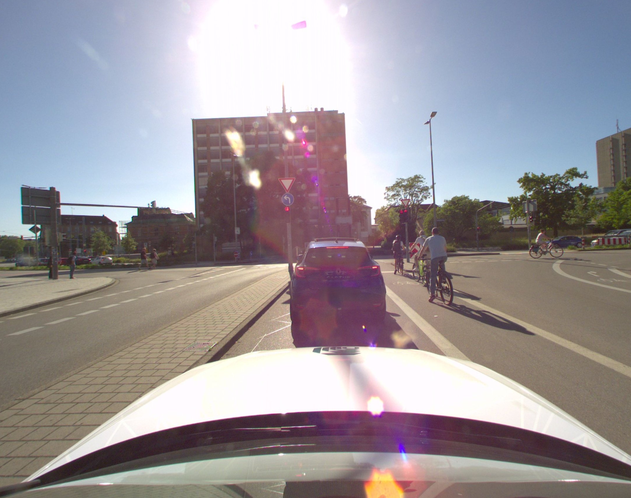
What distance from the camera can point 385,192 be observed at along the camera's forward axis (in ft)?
224

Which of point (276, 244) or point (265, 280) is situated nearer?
point (265, 280)

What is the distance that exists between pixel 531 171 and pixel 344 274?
173 feet

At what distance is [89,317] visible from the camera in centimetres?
692

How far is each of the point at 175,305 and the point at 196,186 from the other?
81.0 metres

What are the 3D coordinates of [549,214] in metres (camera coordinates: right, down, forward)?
(34.66, -5.03, 39.91)

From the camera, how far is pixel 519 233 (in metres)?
53.1

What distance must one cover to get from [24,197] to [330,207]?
64.8 meters

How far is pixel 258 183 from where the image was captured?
51.3 metres

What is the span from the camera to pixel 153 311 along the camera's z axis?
7.13m

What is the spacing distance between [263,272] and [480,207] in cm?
3645

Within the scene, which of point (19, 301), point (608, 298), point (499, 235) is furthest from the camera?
point (499, 235)

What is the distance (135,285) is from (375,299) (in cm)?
1247

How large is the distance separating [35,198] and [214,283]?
17.0 meters

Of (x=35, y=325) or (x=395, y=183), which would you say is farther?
(x=395, y=183)

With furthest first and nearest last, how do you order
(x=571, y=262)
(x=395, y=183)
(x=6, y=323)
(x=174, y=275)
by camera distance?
1. (x=395, y=183)
2. (x=174, y=275)
3. (x=571, y=262)
4. (x=6, y=323)

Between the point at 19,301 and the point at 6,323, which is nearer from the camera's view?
the point at 6,323

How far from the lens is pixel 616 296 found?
22.1ft

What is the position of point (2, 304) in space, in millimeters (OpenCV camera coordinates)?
(-9985, 1730, 9797)

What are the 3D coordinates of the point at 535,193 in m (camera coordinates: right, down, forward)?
(34.33, -8.56, 42.14)

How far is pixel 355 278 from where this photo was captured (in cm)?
499

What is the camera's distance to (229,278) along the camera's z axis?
13.4 meters

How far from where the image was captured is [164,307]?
7433 millimetres
